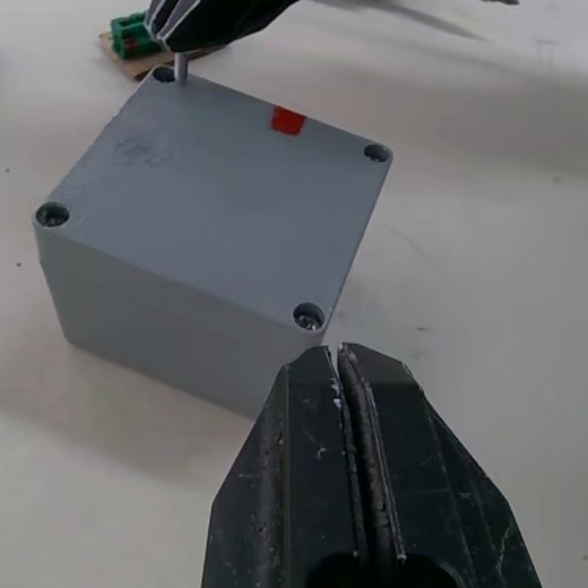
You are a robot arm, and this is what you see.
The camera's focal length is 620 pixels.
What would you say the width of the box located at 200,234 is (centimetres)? Approximately 7.3 centimetres.
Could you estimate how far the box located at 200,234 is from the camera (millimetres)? Approximately 148 millimetres.
